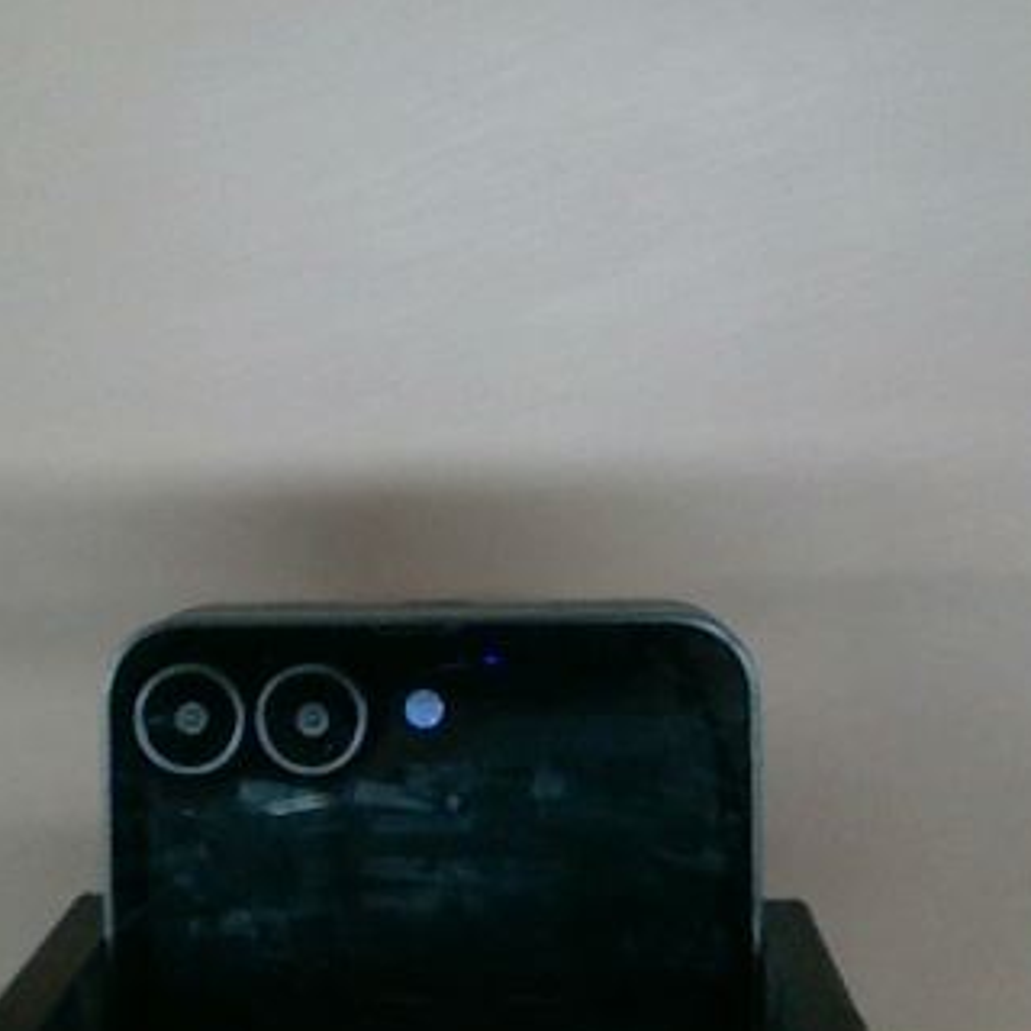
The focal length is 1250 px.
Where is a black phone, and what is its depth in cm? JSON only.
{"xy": [433, 852], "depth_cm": 13.3}
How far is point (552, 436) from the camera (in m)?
0.219
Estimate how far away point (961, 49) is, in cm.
21.4
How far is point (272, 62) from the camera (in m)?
0.211
